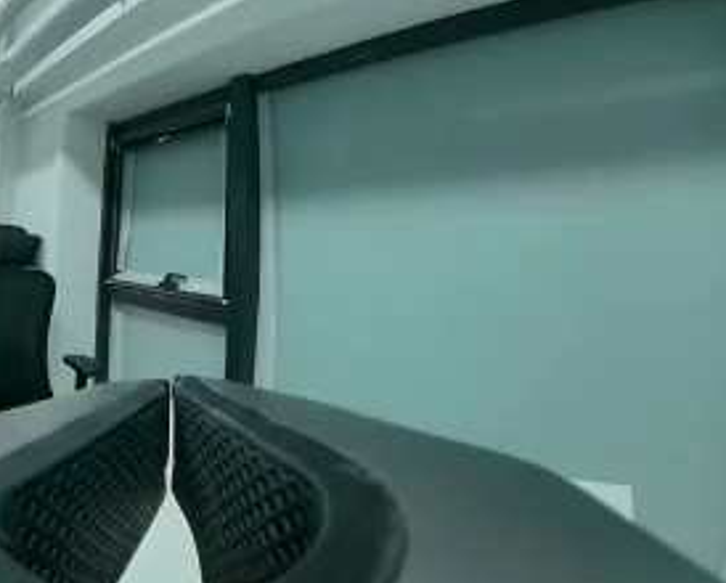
The camera is separated from the spot at column 539, row 51 by 1043 mm.
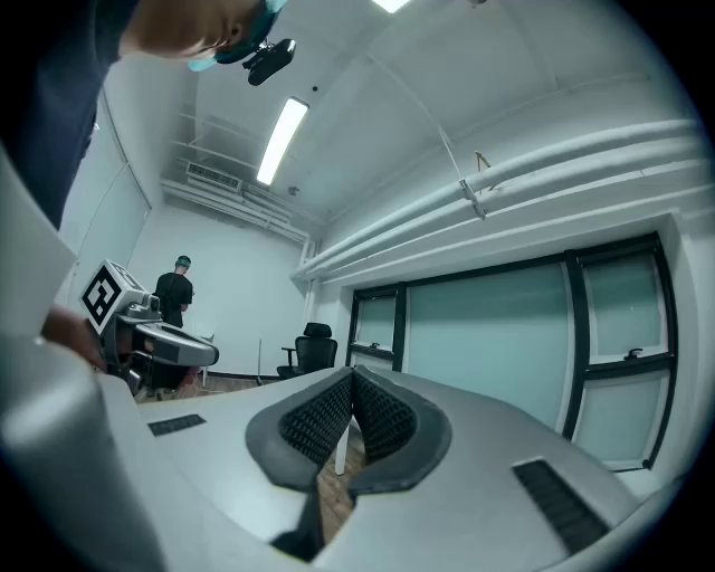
The camera is separated from the spot at column 299, row 212 by 2959 mm.
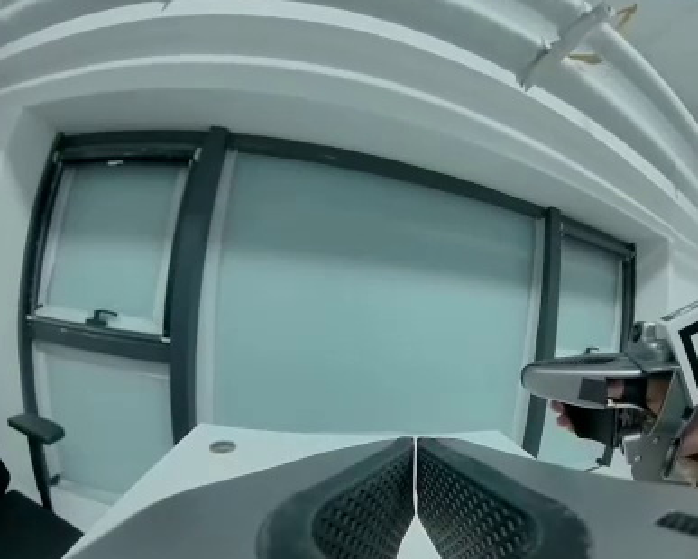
The camera is separated from the spot at column 330, row 190 by 1187 mm.
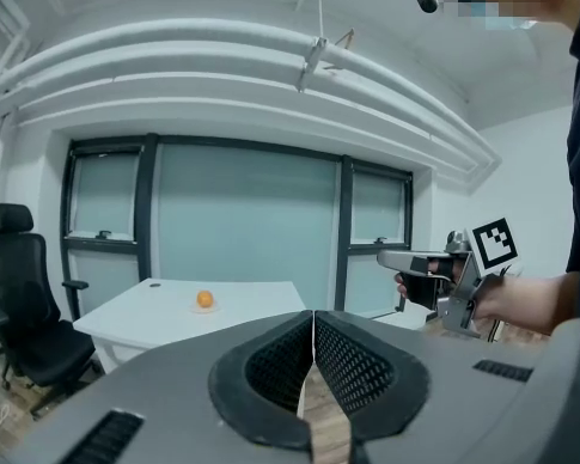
The camera is separated from the spot at column 301, row 240 by 1596 mm.
